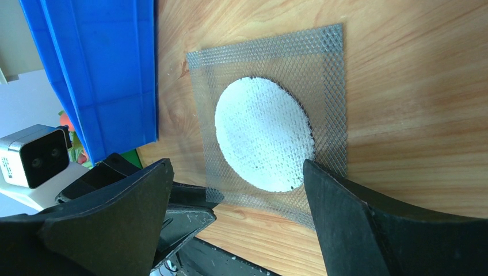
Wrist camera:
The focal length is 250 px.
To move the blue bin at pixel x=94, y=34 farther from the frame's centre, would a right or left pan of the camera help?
Right.
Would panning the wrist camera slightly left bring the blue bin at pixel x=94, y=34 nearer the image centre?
Yes.
